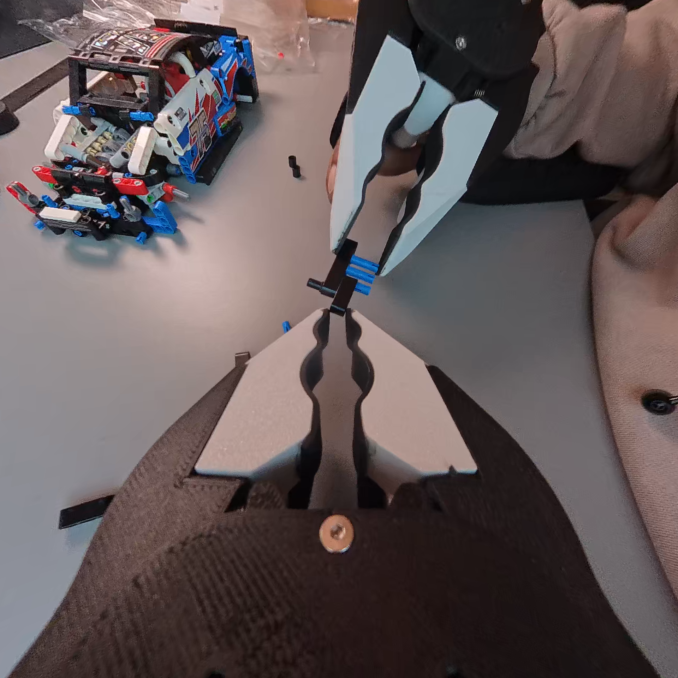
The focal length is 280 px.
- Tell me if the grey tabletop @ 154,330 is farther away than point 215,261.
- No.
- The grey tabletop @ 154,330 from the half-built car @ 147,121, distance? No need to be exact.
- 7 inches.
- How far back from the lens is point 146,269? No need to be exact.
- 8 inches.
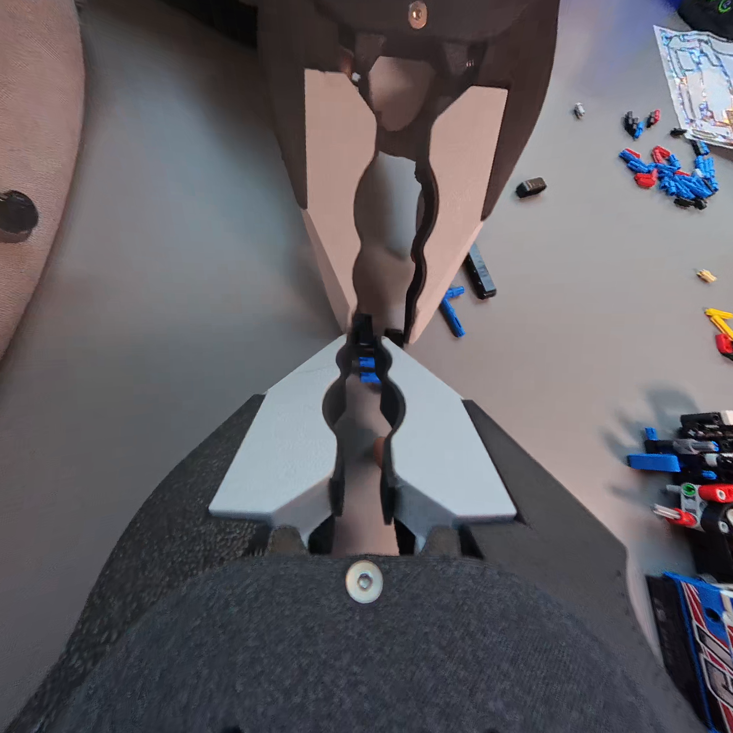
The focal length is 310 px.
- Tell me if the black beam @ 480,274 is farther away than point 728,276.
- No.
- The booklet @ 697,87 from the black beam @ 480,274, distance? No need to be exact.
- 15 inches.
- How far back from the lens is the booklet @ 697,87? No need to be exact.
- 12 inches.
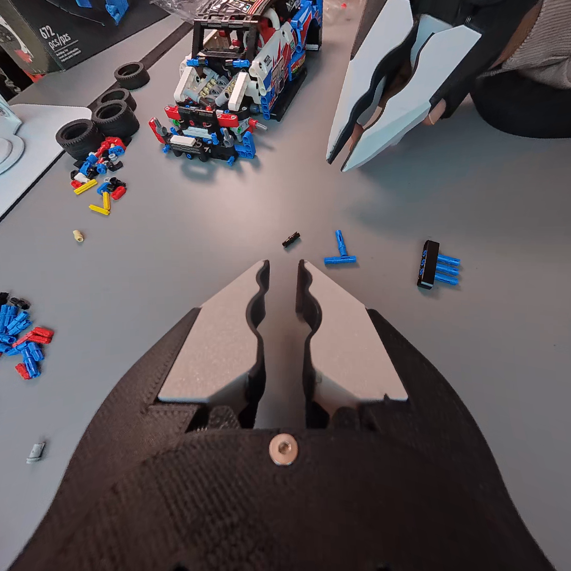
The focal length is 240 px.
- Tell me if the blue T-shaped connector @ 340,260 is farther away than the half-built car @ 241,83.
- No.
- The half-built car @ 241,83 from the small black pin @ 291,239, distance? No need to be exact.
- 7 inches.
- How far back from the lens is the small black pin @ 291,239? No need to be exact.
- 8 inches.
